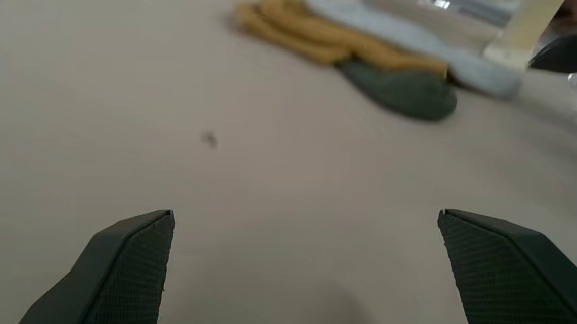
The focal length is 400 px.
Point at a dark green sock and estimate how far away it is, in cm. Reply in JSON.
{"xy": [416, 94], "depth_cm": 23.2}
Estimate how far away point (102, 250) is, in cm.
7.0
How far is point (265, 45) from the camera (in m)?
0.245
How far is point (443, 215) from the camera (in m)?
0.097
